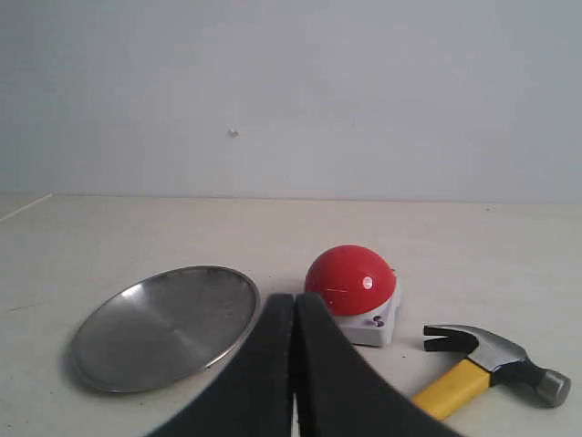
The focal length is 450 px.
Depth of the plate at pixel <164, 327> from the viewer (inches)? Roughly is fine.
Around 19 inches.
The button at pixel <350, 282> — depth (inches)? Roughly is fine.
Around 16 inches.
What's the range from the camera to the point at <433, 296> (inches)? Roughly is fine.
Around 19 inches.
